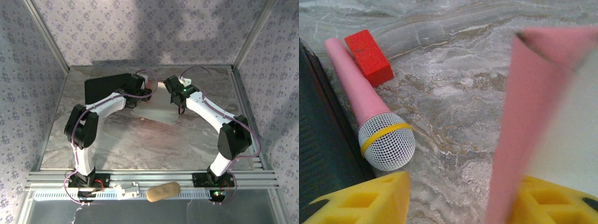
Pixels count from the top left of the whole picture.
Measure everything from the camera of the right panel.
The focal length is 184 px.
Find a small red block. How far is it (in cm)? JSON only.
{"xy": [369, 57], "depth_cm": 20.8}
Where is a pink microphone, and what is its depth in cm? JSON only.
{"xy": [369, 112], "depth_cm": 17.5}
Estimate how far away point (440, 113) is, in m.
0.225
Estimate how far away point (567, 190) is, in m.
0.068
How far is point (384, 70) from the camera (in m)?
0.212
